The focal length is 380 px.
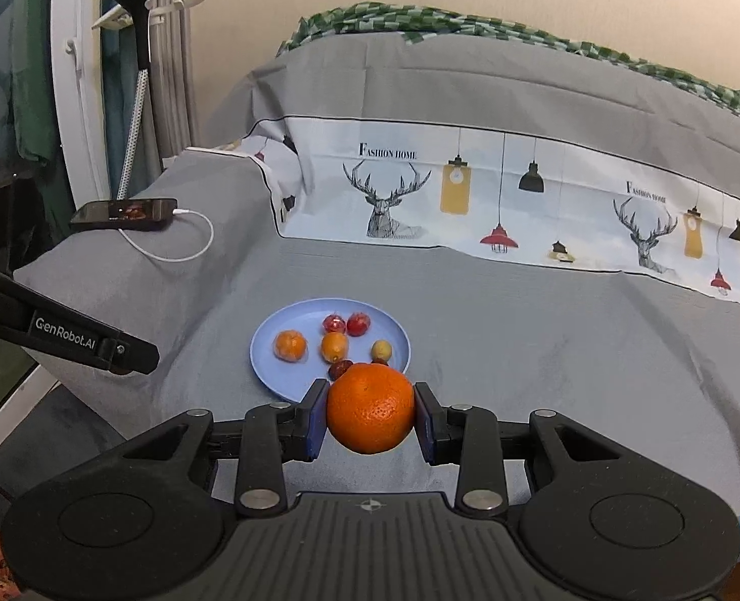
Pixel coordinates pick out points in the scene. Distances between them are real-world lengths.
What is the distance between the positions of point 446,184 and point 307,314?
1.467 feet

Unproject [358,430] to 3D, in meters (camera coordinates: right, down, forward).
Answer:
(-0.004, 0.042, 0.118)

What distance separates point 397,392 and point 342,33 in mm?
928

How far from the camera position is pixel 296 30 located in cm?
84.1

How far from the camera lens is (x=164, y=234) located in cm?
44.9

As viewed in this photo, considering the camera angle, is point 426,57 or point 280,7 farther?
point 280,7

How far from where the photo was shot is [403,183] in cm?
80.1

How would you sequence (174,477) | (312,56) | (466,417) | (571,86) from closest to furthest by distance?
(174,477)
(466,417)
(571,86)
(312,56)

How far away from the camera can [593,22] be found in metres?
0.651

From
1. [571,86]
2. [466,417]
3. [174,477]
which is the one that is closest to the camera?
[174,477]

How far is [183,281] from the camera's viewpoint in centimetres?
46.4

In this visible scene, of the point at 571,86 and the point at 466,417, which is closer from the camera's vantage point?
the point at 466,417

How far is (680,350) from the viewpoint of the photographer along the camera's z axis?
0.471 metres

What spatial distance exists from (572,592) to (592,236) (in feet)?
2.818

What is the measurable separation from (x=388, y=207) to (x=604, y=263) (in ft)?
1.588

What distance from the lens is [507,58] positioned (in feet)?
2.200

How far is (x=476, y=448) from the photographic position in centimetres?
7.6

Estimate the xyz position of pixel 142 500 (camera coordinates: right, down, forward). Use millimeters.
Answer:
(-40, 35, 51)

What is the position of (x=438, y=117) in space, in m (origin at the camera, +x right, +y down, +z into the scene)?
(0.148, -0.398, 0.746)

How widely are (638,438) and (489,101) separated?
698 mm

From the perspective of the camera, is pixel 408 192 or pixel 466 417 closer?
pixel 466 417

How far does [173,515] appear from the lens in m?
0.048

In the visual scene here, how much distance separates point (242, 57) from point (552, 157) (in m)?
0.905
